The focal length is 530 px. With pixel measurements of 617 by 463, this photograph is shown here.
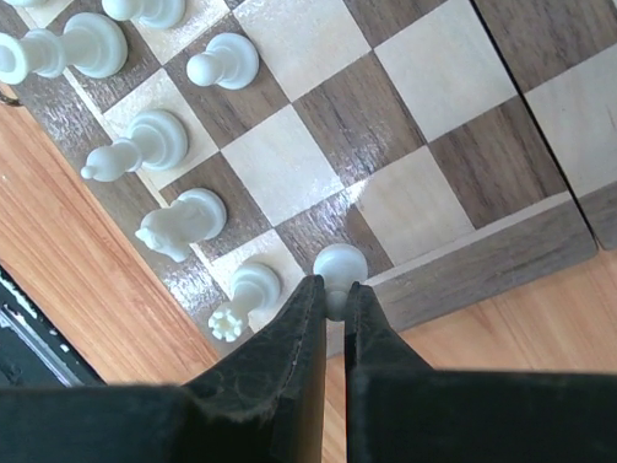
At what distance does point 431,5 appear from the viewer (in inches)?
5.33

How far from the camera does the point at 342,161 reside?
6.37 inches

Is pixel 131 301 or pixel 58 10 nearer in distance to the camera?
pixel 58 10

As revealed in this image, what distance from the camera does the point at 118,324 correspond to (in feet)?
0.847

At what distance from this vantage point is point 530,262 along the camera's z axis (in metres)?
0.156

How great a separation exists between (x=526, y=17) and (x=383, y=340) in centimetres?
9.2

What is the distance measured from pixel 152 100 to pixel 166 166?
22 mm

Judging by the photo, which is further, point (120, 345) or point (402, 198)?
point (120, 345)

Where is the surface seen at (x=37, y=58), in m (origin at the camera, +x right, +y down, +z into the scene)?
(-0.069, -0.044, 0.141)

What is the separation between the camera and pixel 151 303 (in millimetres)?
246

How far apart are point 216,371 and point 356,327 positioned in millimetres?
30

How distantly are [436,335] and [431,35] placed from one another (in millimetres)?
119

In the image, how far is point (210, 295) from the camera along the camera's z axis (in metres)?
0.201

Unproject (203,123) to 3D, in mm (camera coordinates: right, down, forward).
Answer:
(-33, -34, 171)

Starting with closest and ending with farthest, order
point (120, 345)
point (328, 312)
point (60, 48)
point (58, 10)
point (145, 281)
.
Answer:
point (328, 312), point (60, 48), point (58, 10), point (145, 281), point (120, 345)

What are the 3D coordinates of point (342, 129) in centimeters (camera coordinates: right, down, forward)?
(1.1, -3.0, 15.7)

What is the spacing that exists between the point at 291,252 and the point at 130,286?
0.326 feet

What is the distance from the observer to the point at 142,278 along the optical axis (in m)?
0.241

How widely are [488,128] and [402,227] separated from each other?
1.59 inches

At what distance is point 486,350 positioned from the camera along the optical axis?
204mm

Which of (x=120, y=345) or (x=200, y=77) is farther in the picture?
(x=120, y=345)

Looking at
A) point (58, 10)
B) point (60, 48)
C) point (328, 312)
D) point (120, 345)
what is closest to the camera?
point (328, 312)

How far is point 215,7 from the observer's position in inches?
6.07
